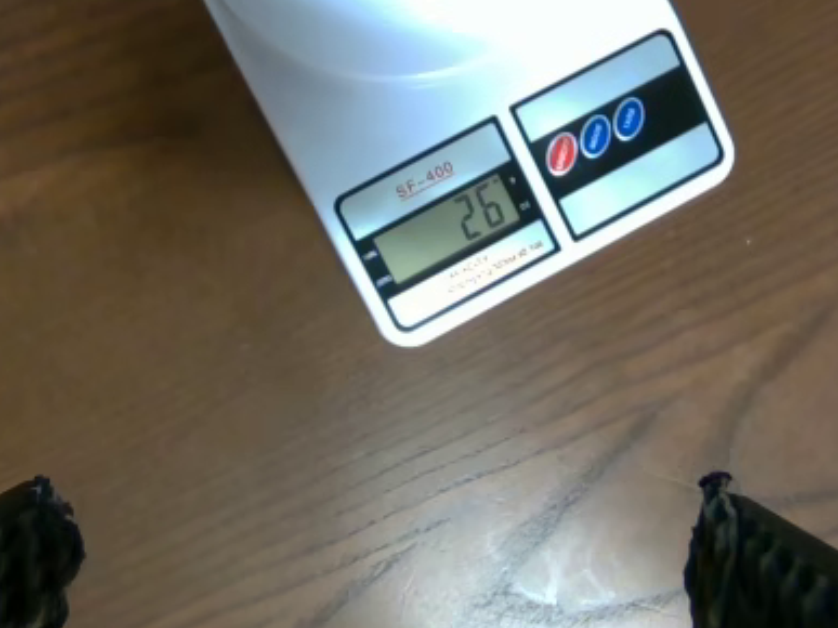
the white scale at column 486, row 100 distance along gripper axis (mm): 188
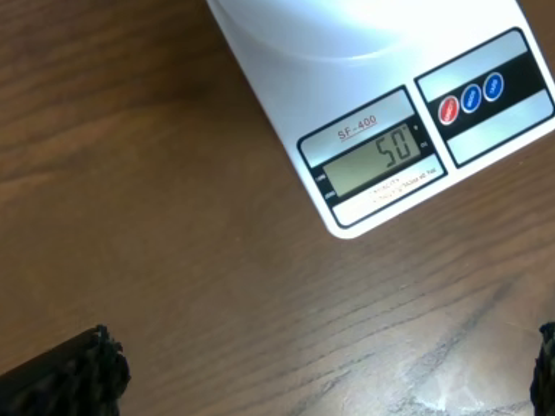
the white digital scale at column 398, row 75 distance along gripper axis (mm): 187
